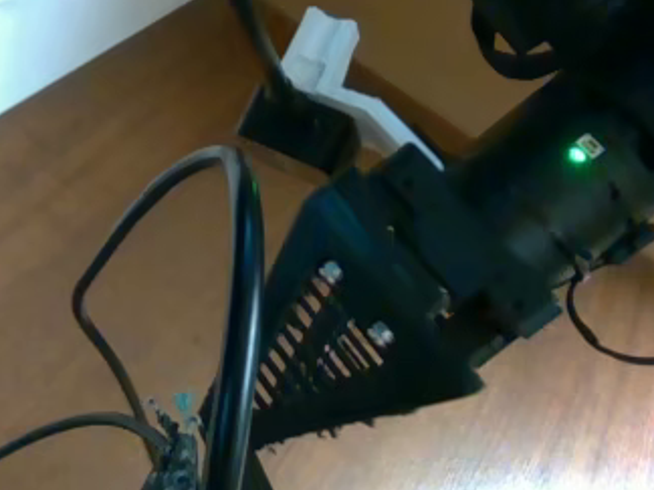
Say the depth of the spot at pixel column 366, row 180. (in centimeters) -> 20 centimeters
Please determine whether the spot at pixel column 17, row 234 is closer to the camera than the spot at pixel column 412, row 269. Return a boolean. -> False
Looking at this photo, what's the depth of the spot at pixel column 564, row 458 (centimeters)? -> 65 centimeters
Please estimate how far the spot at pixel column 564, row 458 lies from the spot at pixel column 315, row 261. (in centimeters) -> 55 centimeters
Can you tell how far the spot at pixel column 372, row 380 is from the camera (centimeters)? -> 18 centimeters
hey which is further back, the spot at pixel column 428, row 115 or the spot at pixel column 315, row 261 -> The spot at pixel column 428, row 115
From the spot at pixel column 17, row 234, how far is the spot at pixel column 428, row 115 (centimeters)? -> 54 centimeters
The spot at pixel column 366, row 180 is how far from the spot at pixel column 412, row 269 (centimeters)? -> 3 centimeters
